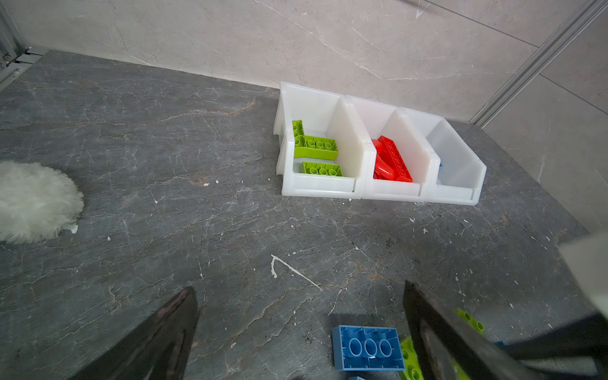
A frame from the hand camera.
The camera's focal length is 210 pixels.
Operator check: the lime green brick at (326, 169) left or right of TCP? right
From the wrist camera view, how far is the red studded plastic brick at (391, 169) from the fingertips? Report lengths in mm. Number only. 304
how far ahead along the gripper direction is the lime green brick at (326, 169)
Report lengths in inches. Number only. 9.2
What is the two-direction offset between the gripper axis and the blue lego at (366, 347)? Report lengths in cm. 6.3 to the right, 14.4 down
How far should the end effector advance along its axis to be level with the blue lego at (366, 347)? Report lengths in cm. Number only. 5.6
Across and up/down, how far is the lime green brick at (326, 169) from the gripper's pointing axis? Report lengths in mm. 38 to the right, 43 down
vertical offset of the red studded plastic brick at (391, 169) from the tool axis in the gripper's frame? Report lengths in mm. 55 down
